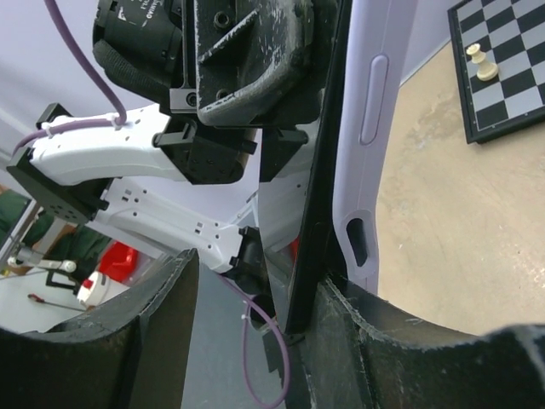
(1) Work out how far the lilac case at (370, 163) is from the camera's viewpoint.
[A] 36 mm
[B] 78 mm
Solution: [B]
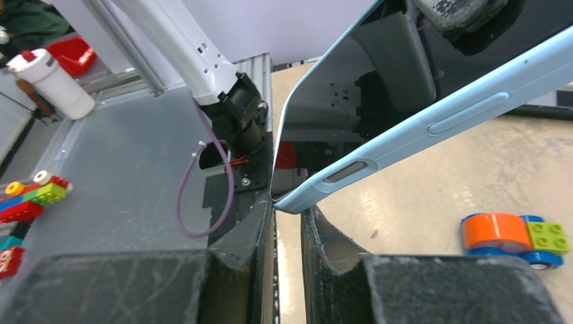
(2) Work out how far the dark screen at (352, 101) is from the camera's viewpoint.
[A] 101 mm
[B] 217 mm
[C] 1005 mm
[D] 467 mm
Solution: [A]
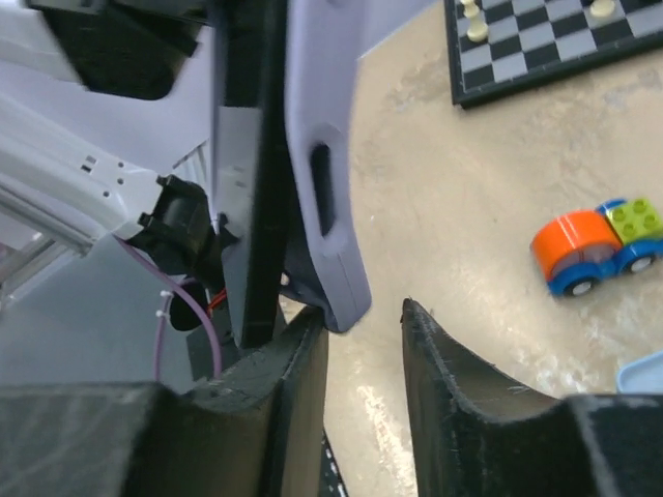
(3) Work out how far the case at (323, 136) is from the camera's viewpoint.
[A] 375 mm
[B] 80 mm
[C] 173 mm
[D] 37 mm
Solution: [B]
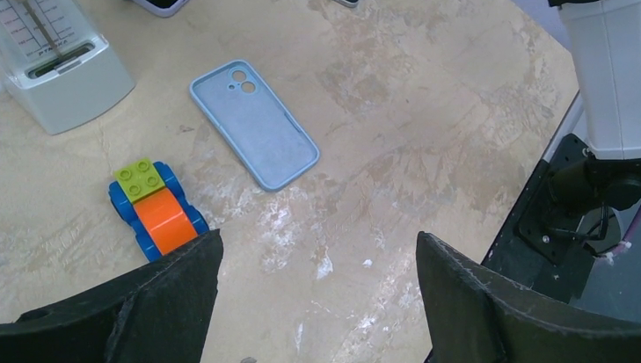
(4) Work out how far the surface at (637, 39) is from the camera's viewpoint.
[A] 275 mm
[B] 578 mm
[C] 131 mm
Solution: [A]
